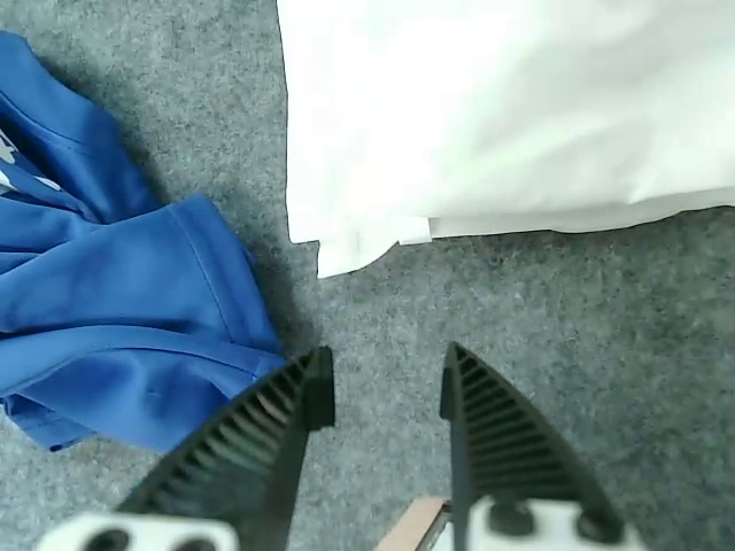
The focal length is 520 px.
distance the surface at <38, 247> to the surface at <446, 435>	18.5 cm
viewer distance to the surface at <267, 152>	23.5 cm
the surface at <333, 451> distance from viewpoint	23.8 cm
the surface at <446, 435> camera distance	22.7 cm
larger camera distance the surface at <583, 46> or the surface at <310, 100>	The surface at <310, 100>
